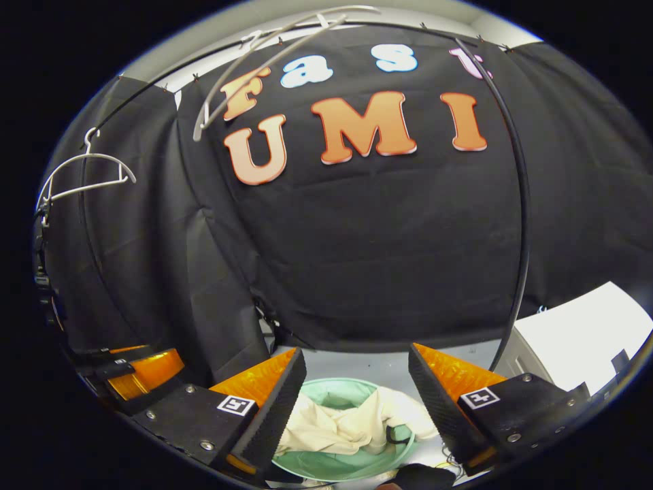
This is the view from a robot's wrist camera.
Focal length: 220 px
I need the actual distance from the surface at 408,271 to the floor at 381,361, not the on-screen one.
around 610 millimeters
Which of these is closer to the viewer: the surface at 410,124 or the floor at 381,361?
the surface at 410,124
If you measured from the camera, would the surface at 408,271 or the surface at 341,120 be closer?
the surface at 341,120
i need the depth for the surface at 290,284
around 1049 millimeters
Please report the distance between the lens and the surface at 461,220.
around 772 millimeters
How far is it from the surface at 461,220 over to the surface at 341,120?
around 685 millimeters
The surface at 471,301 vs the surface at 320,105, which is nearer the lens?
the surface at 320,105
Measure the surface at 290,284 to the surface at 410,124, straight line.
around 983 millimeters
